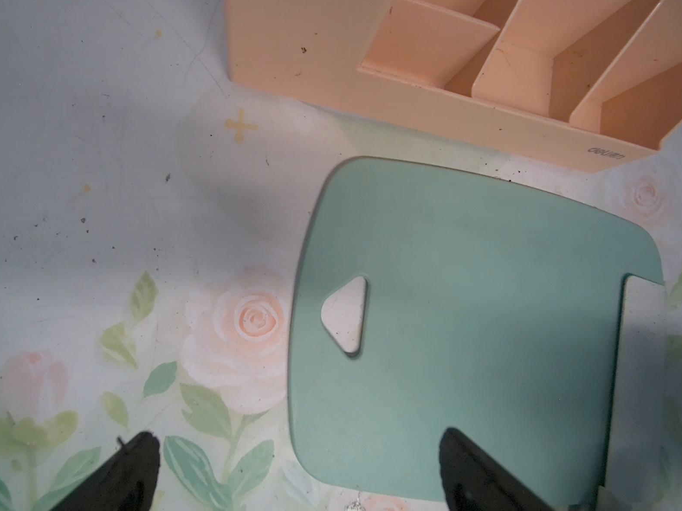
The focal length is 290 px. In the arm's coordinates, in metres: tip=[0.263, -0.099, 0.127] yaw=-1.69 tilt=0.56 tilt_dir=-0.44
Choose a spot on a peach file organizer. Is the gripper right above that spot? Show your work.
Peach file organizer: pixel (568, 79)
Spot straight below the gripper: (270, 341)
Offset right in the image ≈ 0.216 m
Offset up in the image ≈ 0.182 m
Image right, in the arm's axes = (cos(yaw), sin(yaw)) = (cos(-1.69), sin(-1.69)) = (-0.119, -0.993)
Image up, in the arm's axes = (-sin(yaw), cos(yaw)) = (0.993, -0.119)
Move = offset right × image right + offset up × image up = 0.216 × (-0.119, -0.993) + 0.182 × (0.993, -0.119) = (0.155, -0.236) m
New position = tip + move = (0.263, -0.099) + (0.155, -0.236) = (0.418, -0.335) m
Distance to move = √(0.155² + (-0.236)²) = 0.282 m
Lined up (within 0.02 m)? 0.282 ≥ 0.02, so no
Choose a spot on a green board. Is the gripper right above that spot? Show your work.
Green board: pixel (496, 266)
Spot straight below the gripper: (270, 341)
Offset right in the image ≈ 0.189 m
Offset up in the image ≈ 0.052 m
Image right, in the arm's axes = (cos(yaw), sin(yaw)) = (cos(-1.69), sin(-1.69)) = (-0.119, -0.993)
Image up, in the arm's axes = (-sin(yaw), cos(yaw)) = (0.993, -0.119)
Move = offset right × image right + offset up × image up = 0.189 × (-0.119, -0.993) + 0.052 × (0.993, -0.119) = (0.029, -0.194) m
New position = tip + move = (0.263, -0.099) + (0.029, -0.194) = (0.292, -0.293) m
Distance to move = √(0.029² + (-0.194)²) = 0.196 m
Lined up (within 0.02 m)? 0.196 ≥ 0.02, so no
